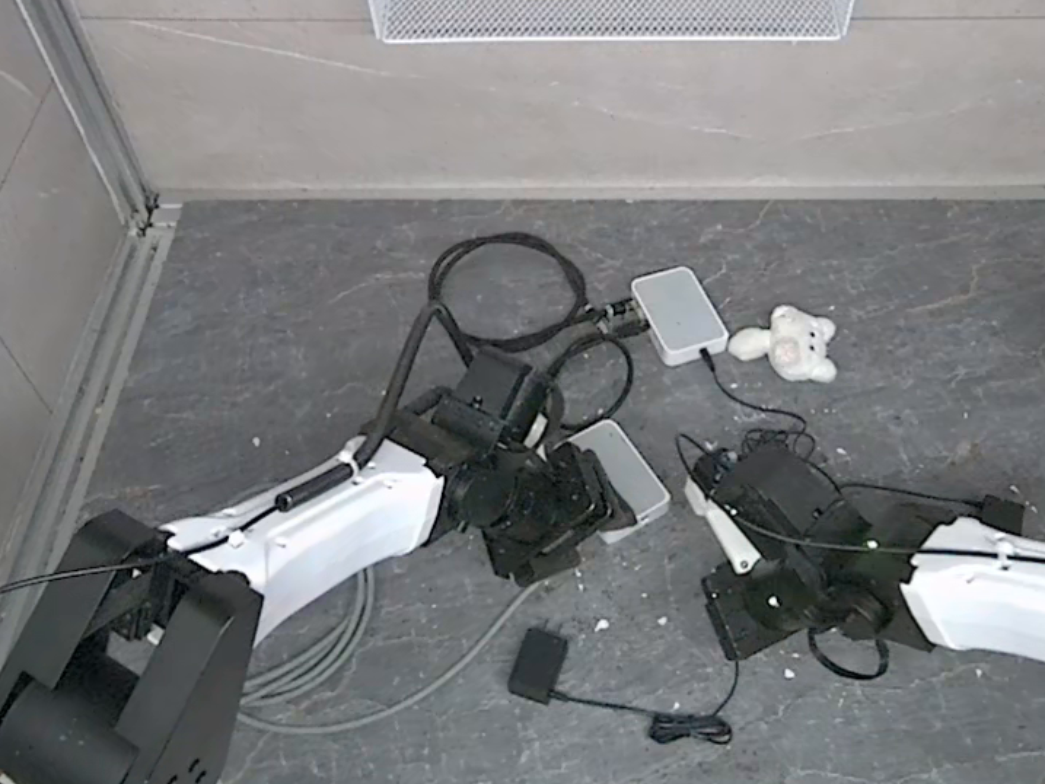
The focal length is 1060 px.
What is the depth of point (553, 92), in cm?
116.2
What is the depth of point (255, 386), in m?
1.07
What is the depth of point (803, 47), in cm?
111.9
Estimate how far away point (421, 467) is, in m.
0.64
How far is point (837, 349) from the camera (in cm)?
108.7
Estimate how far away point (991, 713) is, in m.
0.86
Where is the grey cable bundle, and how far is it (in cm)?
(368, 593), 91.3 cm
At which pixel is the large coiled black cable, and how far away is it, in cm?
(471, 244), 117.3 cm
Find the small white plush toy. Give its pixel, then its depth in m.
(793, 343), 1.052 m
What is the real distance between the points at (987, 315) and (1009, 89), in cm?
24.9
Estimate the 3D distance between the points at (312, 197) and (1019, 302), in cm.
80.9
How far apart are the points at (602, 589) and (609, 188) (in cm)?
50.9
